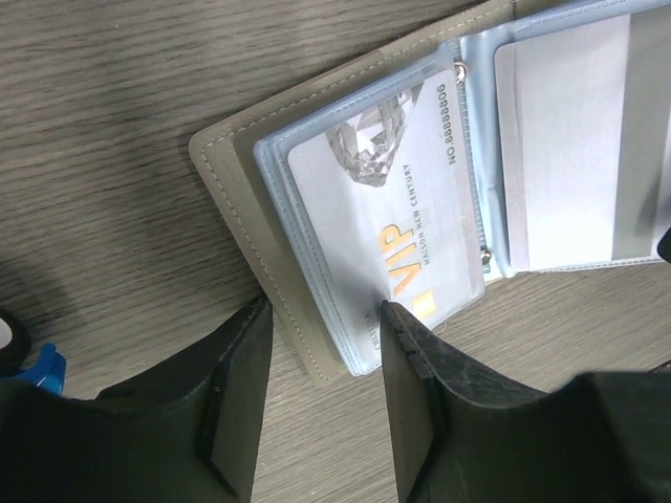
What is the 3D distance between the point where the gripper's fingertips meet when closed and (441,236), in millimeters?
46

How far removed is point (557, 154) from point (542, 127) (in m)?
0.011

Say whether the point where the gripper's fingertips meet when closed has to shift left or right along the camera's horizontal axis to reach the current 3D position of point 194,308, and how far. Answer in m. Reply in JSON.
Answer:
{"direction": "left", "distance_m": 0.040}

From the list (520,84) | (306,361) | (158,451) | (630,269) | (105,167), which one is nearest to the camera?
(158,451)

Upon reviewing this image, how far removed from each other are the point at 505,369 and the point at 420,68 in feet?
0.534

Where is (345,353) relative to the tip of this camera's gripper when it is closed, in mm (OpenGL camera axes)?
(8, -18, -15)

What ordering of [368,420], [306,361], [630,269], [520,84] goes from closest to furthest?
[520,84] < [306,361] < [368,420] < [630,269]

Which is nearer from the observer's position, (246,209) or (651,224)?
(246,209)

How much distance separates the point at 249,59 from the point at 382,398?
14.9 cm

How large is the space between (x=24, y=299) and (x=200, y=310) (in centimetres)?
4.7

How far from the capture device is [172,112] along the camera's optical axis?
114 mm

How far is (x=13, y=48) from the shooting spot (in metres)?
0.095

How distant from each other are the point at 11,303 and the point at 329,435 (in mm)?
133

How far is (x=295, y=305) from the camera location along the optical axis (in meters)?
0.153

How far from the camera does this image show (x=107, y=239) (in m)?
0.121

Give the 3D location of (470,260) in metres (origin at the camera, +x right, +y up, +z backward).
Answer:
(0.048, -0.003, -0.162)

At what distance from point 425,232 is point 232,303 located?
0.067 meters

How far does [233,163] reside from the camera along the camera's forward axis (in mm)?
124

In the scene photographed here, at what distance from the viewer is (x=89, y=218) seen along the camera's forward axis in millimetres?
117

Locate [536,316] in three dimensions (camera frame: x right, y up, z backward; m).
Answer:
(0.097, -0.032, -0.219)

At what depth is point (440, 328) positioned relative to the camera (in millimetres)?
195

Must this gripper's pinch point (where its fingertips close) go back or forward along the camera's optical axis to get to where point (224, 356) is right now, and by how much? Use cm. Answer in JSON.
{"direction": "back", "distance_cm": 5.7}

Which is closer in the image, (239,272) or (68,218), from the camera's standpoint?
(68,218)

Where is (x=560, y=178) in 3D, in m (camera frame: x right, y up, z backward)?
(0.077, 0.025, -0.155)

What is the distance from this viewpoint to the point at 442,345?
102 mm

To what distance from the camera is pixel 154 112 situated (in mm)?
112

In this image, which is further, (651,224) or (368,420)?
(368,420)
